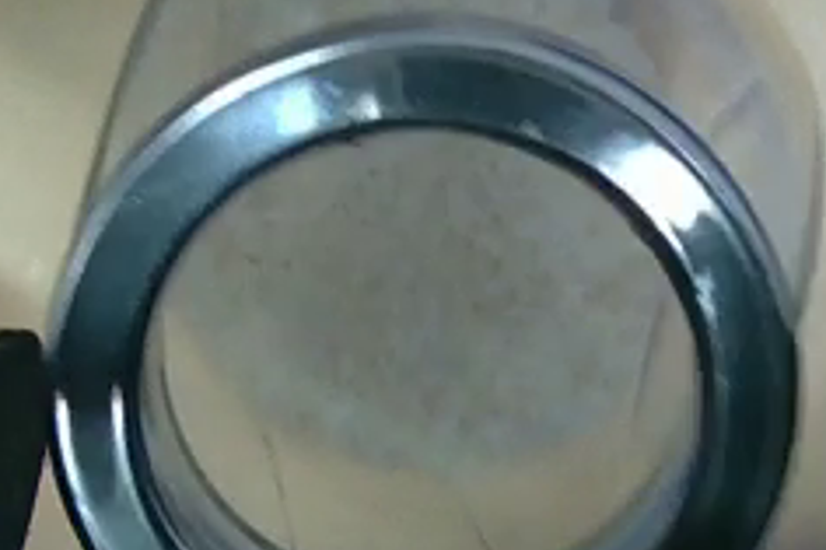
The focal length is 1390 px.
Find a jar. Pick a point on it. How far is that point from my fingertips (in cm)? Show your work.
Where the fingertips would meet: at (445, 350), depth: about 14.9 cm
Jar: at (442, 264), depth: about 23.1 cm
Forward = object depth - fingertip depth = 23.1 - 14.9 = 8.2 cm
Right of the fingertips: about -0.3 cm
Down from the fingertips: about -0.4 cm
Distance = sqrt(forward^2 + right^2 + down^2) = sqrt(8.2^2 + (-0.3)^2 + (-0.4)^2) = 8.2 cm
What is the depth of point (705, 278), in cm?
12.3
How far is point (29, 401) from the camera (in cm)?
14.7
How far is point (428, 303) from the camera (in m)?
0.23
